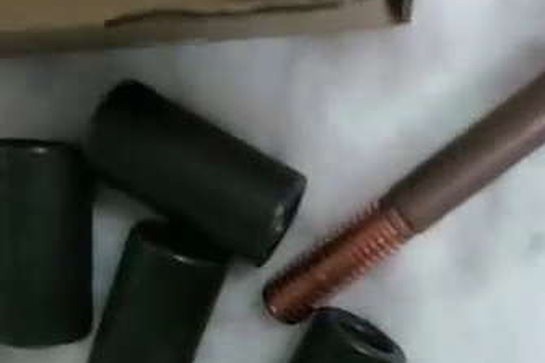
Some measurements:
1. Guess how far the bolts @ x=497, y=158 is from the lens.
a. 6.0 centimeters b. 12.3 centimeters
b. 12.3 centimeters
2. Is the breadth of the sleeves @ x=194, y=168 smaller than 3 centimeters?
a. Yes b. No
a. Yes
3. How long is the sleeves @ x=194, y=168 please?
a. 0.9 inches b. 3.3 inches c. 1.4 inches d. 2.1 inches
c. 1.4 inches
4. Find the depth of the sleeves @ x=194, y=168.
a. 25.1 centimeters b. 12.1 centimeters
b. 12.1 centimeters
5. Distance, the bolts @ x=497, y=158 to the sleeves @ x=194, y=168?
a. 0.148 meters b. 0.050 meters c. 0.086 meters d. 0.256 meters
b. 0.050 meters
